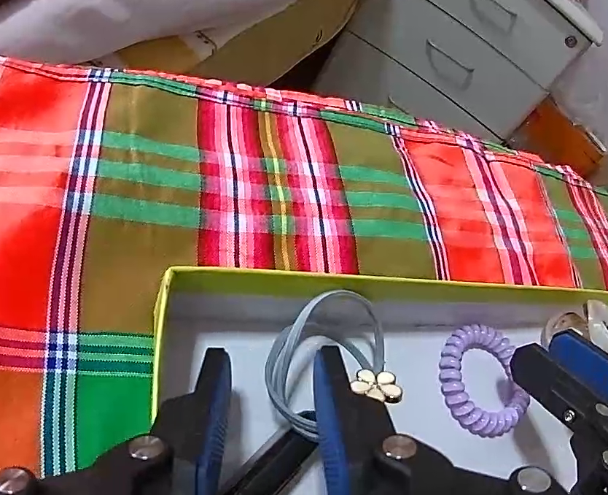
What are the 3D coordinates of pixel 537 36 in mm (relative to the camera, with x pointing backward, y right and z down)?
(-656, 422, -369)

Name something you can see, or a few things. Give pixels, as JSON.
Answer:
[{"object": "small gold flower charm", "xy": [377, 386]}]

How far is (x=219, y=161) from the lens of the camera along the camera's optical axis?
0.186 m

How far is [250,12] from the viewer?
444 mm

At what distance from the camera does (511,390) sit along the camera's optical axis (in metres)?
0.191

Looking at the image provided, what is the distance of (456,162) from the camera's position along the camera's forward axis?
0.256 meters

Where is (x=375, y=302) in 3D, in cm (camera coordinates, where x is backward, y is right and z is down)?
(-16.0, 2.6, 2.0)

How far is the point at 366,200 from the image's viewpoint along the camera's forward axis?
0.678 ft

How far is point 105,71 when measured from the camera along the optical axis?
18.2 cm

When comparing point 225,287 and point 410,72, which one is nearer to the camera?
point 225,287

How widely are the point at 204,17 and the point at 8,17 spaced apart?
7.82 inches

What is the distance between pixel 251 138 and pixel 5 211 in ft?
0.372

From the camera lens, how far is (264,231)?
0.178m

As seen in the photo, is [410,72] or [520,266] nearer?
[520,266]

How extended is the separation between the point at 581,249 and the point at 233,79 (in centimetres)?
45.7

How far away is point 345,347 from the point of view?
0.545 ft

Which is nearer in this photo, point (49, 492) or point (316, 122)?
point (49, 492)

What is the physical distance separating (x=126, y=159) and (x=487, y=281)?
18.2 centimetres
